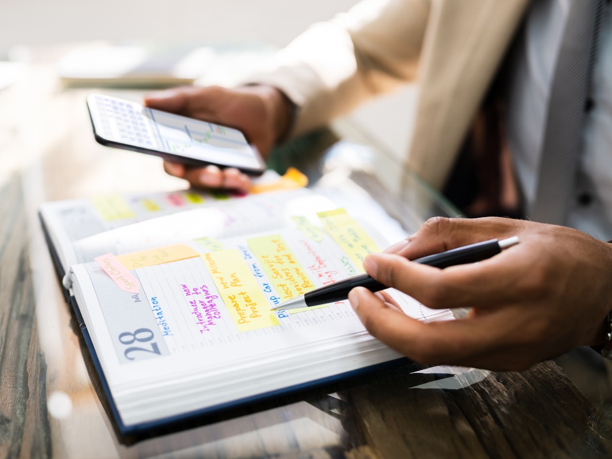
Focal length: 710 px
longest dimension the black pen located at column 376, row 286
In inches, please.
about 5.1 inches
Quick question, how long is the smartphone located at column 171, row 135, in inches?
about 5.2 inches
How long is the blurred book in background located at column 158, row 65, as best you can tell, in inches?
about 9.6 inches
